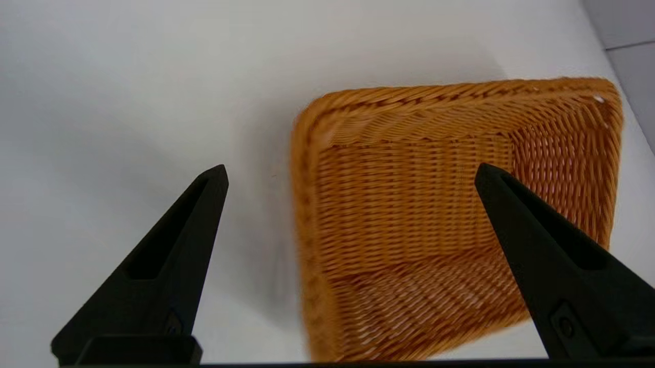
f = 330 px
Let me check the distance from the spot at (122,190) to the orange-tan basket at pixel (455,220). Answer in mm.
Roughly 285 mm in a straight line.
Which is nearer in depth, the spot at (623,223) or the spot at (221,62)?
The spot at (221,62), it seems.
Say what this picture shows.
The picture shows an empty woven basket on a white surface, seen between two black gripper fingers.
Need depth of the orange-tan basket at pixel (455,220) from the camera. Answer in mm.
Close to 322 mm.
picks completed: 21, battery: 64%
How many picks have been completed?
21 picks
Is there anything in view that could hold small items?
Yes, there is a woven basket that could hold small items.
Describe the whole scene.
An empty, woven orange-brown basket with rounded corners sits on a plain white surface. Two black gripper fingers reach in from the lower left and lower right, with the right one overlapping part of the basket. A greyer area with a dark line shows in the upper right corner.
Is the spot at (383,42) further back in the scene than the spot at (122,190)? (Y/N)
Y
